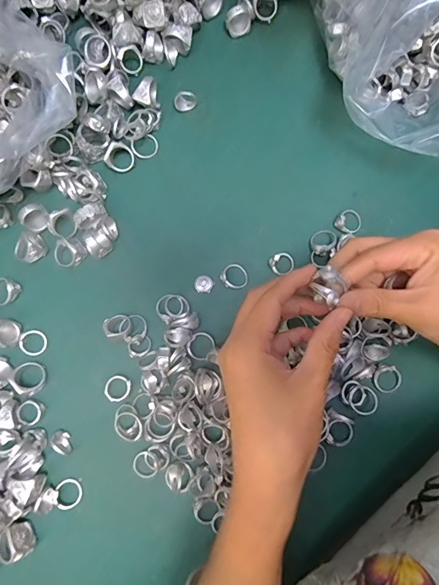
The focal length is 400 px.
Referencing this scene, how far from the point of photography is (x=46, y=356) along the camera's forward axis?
0.349m

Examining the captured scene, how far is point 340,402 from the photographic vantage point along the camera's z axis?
1.113ft

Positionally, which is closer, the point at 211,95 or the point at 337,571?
the point at 337,571

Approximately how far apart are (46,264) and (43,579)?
26.1 cm

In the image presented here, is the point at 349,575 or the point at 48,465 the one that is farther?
the point at 48,465

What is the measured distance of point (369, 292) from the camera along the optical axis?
0.247 metres

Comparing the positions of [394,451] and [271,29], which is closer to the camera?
[394,451]

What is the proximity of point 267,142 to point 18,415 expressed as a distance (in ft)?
1.088

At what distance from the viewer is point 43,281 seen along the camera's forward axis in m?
0.360

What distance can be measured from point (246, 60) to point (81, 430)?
38.0 centimetres

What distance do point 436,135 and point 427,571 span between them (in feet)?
1.016

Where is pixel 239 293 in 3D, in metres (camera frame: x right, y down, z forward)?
(0.018, 0.001, 0.357)

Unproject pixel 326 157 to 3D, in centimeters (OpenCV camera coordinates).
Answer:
(10.0, -12.7, 37.6)

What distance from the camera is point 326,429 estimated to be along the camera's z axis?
0.322 meters

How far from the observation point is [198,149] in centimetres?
38.2

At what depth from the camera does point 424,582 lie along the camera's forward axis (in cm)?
18.1

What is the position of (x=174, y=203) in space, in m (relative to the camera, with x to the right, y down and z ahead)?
(-0.042, -0.083, 0.373)

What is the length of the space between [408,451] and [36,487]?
305 millimetres

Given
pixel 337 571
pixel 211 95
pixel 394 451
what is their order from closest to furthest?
pixel 337 571, pixel 394 451, pixel 211 95

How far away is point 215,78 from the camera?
1.283ft

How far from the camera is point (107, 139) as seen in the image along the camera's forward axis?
36.7cm

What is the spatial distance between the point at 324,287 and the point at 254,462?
0.110 m

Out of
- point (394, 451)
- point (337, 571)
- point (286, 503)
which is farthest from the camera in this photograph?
point (394, 451)
